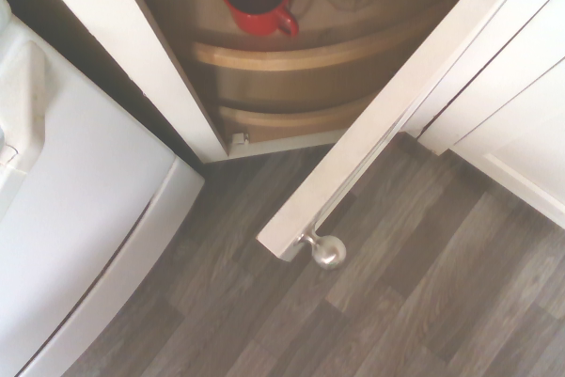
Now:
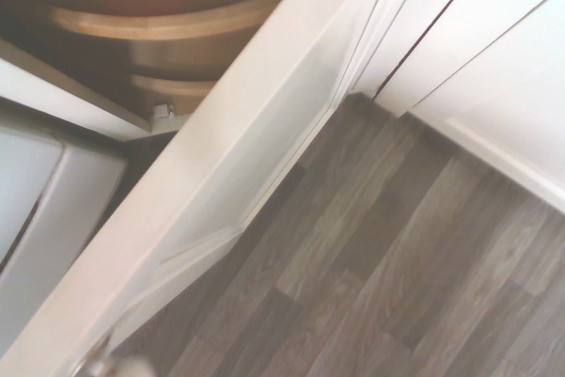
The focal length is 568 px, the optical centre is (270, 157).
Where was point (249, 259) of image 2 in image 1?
[303, 274]
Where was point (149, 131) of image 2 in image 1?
[227, 154]
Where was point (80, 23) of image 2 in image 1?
[214, 54]
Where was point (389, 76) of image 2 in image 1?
[436, 116]
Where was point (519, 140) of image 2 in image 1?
[547, 172]
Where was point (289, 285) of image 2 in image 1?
[337, 298]
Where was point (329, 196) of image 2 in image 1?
[375, 221]
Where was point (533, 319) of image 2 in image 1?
[556, 339]
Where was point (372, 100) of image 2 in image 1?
[416, 139]
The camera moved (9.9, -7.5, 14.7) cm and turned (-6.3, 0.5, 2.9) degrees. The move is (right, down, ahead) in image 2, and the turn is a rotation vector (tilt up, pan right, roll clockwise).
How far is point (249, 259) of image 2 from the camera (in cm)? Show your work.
Match in image 1: (303, 274)
Lens distortion: small
Corrected for the turn = (303, 274) rotated by (6.3, -0.5, -2.9) degrees = (302, 208)
Parallax in x = 302 - 249 = 53 px
Pixels from centre = 302 - 270 = 32 px
Depth = (focal length · move right - pixels from centre · move ahead) / parallax = (568 · 9.9 - 32 · 14.7) / 53 = (5623.2 - 470.4) / 53 = 5152.8 / 53 = 97.2 cm
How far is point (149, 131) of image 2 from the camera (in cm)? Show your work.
Match in image 1: (227, 154)
Lens distortion: small
Corrected for the turn = (227, 154) rotated by (6.3, -0.5, -2.9) degrees = (220, 94)
Parallax in x = 220 - 149 = 71 px
Pixels from centre = 220 - 270 = -50 px
Depth = (focal length · move right - pixels from centre · move ahead) / parallax = (568 · 9.9 - (-50) · 14.7) / 71 = (5623.2 - (-735)) / 71 = 6358.2 / 71 = 89.6 cm
